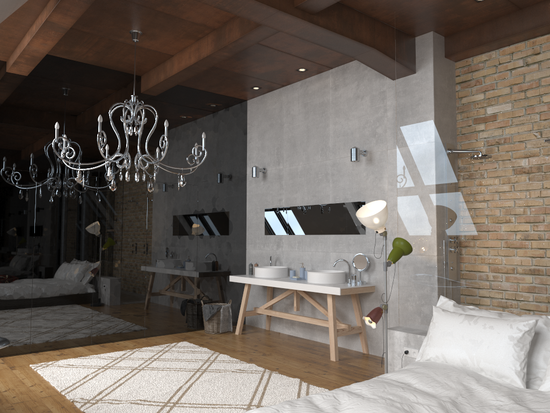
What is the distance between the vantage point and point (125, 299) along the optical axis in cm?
591

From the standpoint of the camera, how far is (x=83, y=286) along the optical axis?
5597 mm

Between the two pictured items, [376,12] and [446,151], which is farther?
[376,12]

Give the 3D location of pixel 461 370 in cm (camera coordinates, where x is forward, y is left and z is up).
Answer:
(300, -117, -103)

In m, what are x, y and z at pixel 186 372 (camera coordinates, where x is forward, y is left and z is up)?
(4.45, 0.83, -1.55)

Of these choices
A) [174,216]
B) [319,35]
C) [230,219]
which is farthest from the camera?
[230,219]

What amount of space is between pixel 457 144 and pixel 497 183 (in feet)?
1.53

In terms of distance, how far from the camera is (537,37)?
11.2ft

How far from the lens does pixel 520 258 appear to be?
3451mm

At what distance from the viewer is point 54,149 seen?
4.32 meters

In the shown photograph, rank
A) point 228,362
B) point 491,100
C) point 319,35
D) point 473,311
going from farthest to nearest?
point 228,362
point 319,35
point 491,100
point 473,311

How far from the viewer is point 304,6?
3866mm

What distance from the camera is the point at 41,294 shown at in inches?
209

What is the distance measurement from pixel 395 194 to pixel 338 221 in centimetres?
87

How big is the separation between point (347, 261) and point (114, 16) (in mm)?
3504

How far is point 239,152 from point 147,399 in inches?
164

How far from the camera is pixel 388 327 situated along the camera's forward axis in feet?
16.6

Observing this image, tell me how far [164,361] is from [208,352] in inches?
22.2

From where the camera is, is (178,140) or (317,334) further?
(178,140)

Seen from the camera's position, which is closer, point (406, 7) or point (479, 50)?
point (479, 50)

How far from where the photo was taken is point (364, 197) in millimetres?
5404

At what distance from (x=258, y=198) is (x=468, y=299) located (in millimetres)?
3759

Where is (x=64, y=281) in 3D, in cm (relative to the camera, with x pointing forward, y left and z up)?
(546, 242, -86)
